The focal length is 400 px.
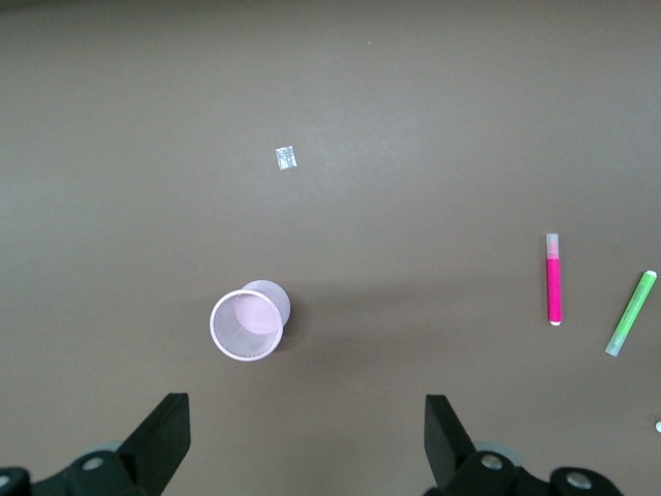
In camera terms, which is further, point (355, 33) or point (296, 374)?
point (296, 374)

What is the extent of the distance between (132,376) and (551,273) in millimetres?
635

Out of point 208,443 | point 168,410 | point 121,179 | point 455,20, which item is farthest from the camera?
point 208,443

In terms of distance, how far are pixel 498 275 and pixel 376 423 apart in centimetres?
28.3

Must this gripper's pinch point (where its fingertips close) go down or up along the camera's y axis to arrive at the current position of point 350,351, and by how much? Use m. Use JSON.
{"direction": "down", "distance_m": 0.084}

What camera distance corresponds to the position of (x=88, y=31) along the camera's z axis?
55.5 cm

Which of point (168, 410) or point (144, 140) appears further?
point (144, 140)

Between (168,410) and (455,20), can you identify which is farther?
(455,20)

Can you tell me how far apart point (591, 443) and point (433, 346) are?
0.279 metres

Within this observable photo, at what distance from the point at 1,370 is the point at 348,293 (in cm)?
54.7

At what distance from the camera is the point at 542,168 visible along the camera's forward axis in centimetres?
55.3

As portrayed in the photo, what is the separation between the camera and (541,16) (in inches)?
20.98

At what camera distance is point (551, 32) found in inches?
21.04

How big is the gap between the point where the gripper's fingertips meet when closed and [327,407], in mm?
468

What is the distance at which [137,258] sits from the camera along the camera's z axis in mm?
587

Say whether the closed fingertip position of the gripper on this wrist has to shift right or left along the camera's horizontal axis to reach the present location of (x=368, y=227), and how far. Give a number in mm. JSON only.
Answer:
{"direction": "right", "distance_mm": 59}

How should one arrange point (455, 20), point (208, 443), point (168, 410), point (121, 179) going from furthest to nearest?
point (208, 443) → point (121, 179) → point (455, 20) → point (168, 410)

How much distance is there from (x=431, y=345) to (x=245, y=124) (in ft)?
1.359

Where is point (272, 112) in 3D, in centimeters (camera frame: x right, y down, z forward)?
(-8.6, -19.6, 55.9)

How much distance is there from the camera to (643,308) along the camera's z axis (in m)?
0.565

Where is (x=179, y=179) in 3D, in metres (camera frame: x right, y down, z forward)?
(-0.222, -0.105, 0.573)

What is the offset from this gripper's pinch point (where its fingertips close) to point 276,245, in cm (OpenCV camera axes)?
(-7.2, -7.3, 41.4)

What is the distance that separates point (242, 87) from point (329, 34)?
14.1 cm

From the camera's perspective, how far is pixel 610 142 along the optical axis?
54.6 cm

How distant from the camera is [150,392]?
608 mm

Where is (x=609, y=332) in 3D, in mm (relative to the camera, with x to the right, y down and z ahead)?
(398, 115, 571)

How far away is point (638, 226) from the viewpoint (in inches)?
21.88
